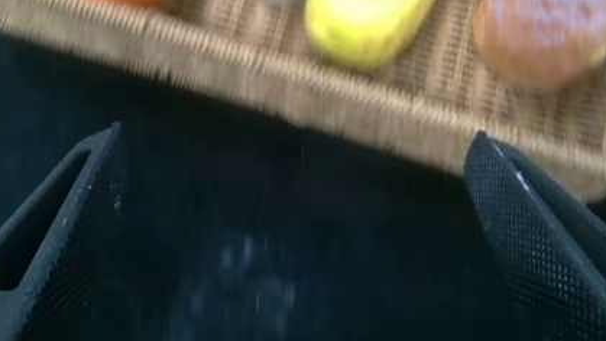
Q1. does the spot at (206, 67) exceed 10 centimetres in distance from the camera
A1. yes

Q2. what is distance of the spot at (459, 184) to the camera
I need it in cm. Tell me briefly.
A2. Maybe 28.8 centimetres.

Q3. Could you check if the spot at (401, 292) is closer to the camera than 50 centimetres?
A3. yes

